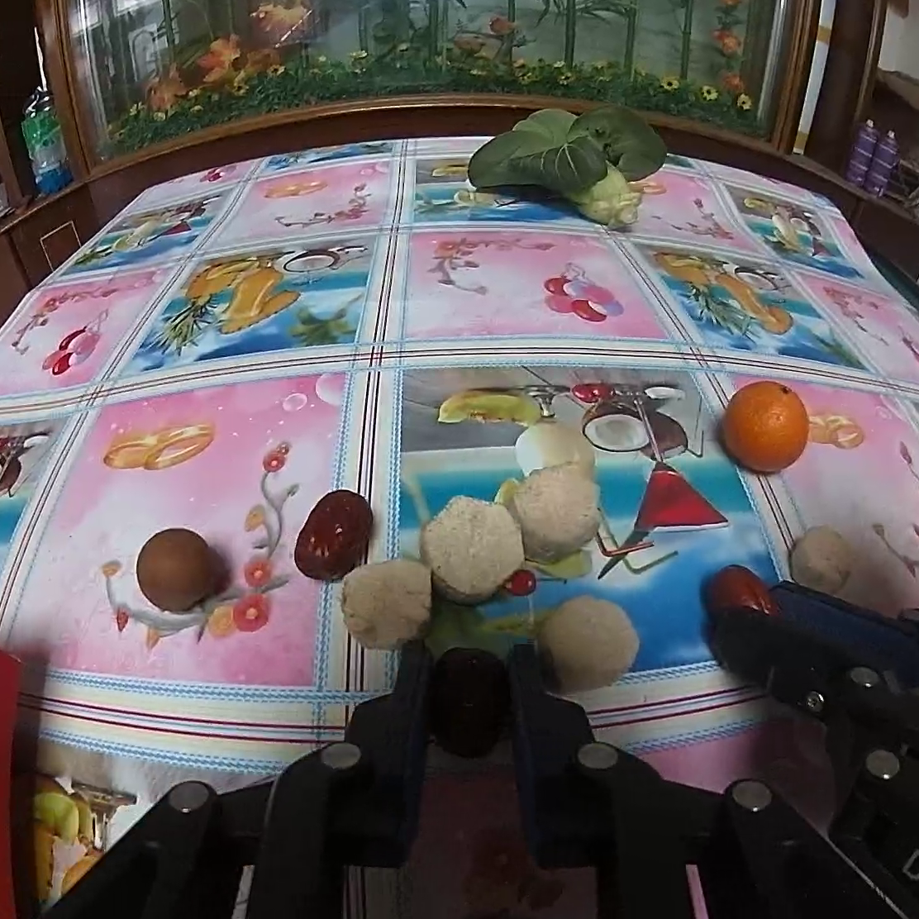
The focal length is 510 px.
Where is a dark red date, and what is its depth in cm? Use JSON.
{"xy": [333, 535], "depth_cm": 13.6}
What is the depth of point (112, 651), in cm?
12.5
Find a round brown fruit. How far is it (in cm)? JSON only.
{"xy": [176, 567], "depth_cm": 12.2}
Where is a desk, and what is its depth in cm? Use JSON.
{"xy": [210, 430], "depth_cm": 17.7}
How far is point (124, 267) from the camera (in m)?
0.274
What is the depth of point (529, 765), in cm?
8.0
